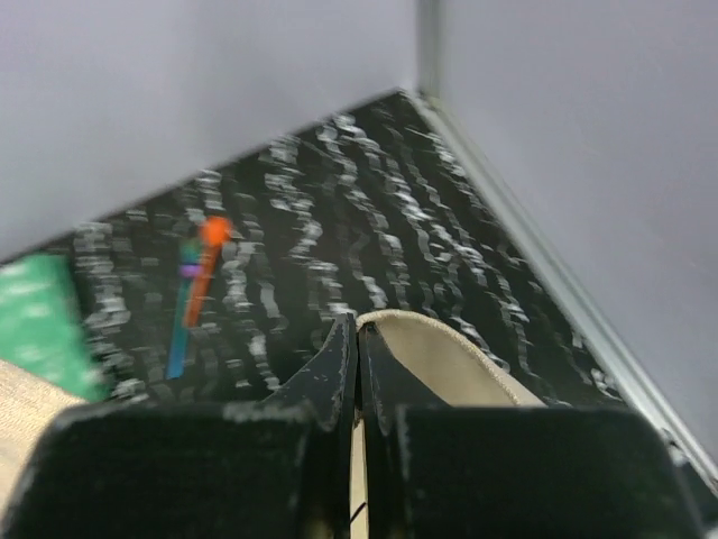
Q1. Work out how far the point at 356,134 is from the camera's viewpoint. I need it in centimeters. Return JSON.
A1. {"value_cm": 74.2}

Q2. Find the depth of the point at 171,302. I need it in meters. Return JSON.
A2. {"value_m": 0.649}

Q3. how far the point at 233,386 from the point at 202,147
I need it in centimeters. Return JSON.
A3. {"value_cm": 39.1}

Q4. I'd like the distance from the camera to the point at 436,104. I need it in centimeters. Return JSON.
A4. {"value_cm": 76.4}

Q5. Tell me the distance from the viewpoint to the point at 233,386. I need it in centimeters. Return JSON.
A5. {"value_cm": 58.0}

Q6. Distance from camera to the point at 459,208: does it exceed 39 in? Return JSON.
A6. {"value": false}

